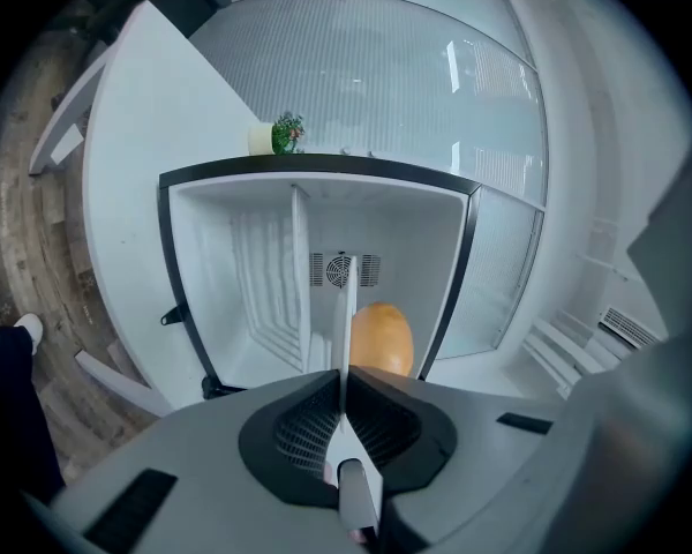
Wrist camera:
The camera is separated from pixel (471, 275) by 82 cm.
Seen from the camera, the food at (381, 339) lies at a depth of 13 cm.
The distance of the food at (381, 339) from pixel (218, 364) is about 33 cm.
The front-to-back separation from pixel (324, 238) back to pixel (456, 366) is 62 cm.
In this photo, of pixel (457, 330) and pixel (435, 282), the more distant one is pixel (457, 330).
The picture puts pixel (194, 291) at a depth of 22 cm.
Pixel (218, 364) lies at roughly 27 cm from the camera.
